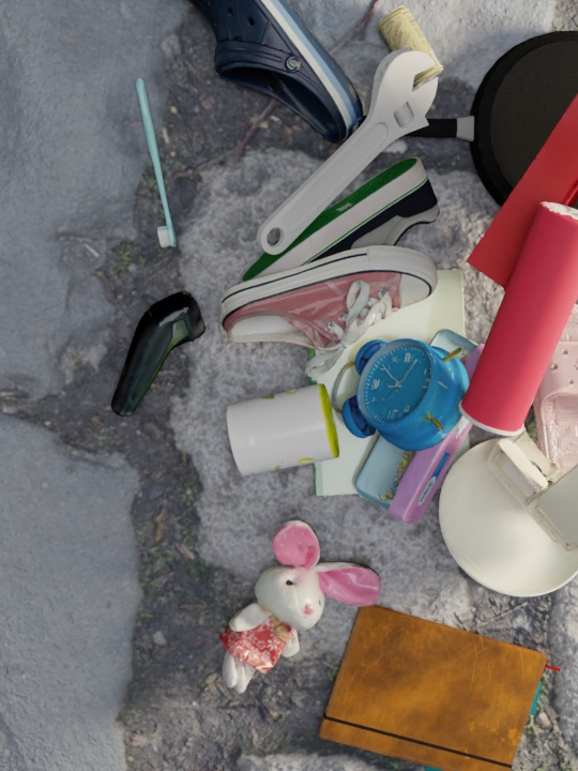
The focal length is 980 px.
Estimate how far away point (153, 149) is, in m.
1.045
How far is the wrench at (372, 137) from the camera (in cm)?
102.4
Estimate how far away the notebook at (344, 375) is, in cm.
111.3
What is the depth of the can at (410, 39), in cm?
107.8
